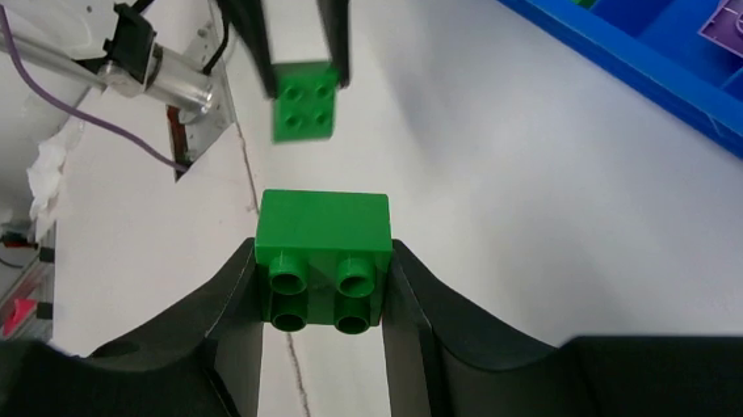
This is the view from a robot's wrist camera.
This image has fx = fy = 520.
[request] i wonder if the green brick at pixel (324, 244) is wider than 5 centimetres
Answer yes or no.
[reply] no
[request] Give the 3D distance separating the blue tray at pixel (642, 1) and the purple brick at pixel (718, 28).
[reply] approximately 5.7 centimetres
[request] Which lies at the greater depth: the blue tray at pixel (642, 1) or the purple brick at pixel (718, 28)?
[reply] the blue tray
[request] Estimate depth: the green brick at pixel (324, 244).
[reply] approximately 11.8 centimetres
